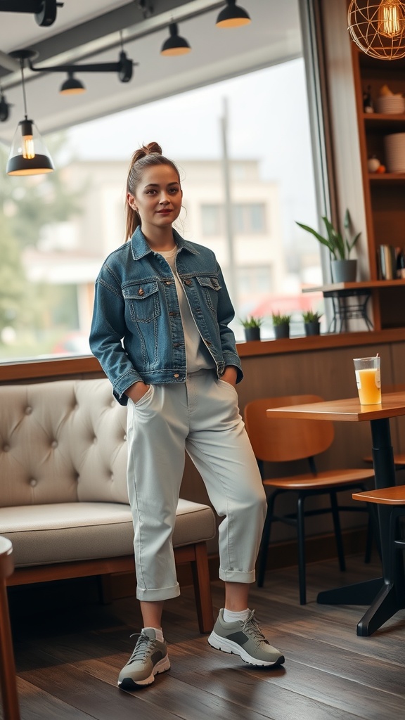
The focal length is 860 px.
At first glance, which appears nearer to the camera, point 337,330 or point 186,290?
point 186,290

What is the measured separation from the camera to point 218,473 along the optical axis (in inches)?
99.3

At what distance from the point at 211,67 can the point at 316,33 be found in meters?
0.53

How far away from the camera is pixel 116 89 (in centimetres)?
421

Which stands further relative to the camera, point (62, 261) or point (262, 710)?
point (62, 261)

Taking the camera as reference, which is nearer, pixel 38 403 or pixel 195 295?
pixel 195 295

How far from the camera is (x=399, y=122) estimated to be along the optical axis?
13.8 feet

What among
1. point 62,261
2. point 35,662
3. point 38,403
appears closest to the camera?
point 35,662

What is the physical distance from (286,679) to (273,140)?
275 cm

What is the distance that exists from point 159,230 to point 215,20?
2188 mm

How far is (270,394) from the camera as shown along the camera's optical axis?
12.5 ft

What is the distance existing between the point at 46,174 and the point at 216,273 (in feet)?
5.09

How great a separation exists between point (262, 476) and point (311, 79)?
1.98 meters

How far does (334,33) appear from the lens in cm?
412

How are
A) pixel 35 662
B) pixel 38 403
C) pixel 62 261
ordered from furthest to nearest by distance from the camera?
pixel 62 261 → pixel 38 403 → pixel 35 662

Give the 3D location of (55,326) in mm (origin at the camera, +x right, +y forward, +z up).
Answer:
(-691, 4035, 157)

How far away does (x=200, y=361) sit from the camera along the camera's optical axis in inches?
98.3

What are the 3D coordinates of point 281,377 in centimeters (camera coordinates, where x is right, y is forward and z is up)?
(35, 384, -8)

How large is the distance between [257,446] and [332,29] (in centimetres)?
206

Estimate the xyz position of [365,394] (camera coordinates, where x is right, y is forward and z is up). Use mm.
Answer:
(523, 2762, -112)

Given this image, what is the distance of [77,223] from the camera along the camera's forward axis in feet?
13.5

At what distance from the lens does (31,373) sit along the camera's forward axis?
133 inches

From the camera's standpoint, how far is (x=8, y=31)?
4.12 m
